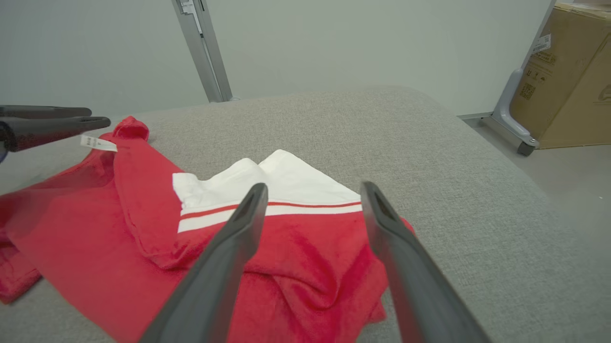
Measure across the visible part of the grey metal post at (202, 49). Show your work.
Real size ≈ 6.9 cm
Edge pixels: (191, 53), (217, 45)
Size in the image = √((217 - 191)² + (53 - 45)²) = 27 px
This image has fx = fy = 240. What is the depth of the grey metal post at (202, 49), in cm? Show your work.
Distance = focal length × real size / size in the image = 240 × 6.9 / 27 = 61.3 cm
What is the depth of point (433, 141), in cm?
28.5
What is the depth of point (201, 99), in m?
0.647
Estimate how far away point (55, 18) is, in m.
0.464
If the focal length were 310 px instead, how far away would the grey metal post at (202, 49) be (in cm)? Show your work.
Distance = focal length × real size / size in the image = 310 × 6.9 / 27 = 79.2 cm
